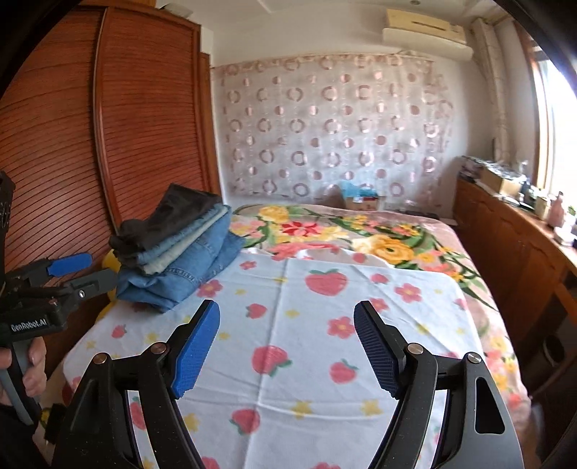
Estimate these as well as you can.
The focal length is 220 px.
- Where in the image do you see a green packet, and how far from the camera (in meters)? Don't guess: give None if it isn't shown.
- None
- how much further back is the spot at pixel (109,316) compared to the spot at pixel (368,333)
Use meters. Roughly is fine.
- 0.25 m
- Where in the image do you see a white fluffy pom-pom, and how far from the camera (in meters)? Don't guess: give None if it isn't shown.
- None
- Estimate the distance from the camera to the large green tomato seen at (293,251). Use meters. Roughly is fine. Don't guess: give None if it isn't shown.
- None
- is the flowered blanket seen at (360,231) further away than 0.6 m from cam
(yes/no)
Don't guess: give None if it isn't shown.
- yes
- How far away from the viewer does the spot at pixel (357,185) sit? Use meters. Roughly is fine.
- 1.96 m
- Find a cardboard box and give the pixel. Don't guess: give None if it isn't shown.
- (360,200)
